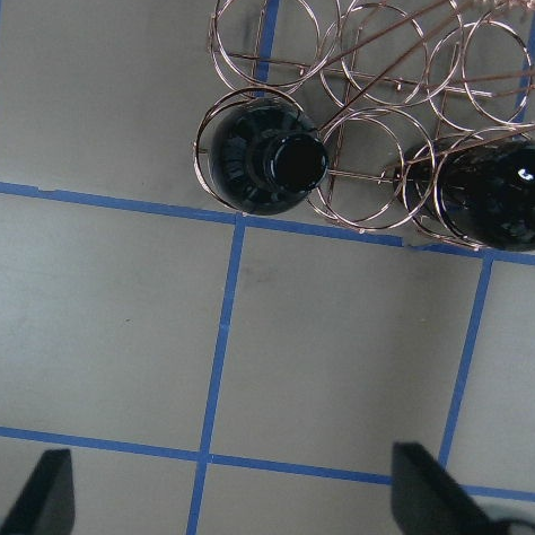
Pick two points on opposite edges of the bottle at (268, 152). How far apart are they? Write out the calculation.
Actual span ≈ 7.0 cm
Edges: (223, 198), (305, 116)
Span in the image = sqrt((305 - 223)^2 + (198 - 116)^2) = 116 px
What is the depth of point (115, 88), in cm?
47.0
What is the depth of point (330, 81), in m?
0.470
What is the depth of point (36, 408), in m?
0.513
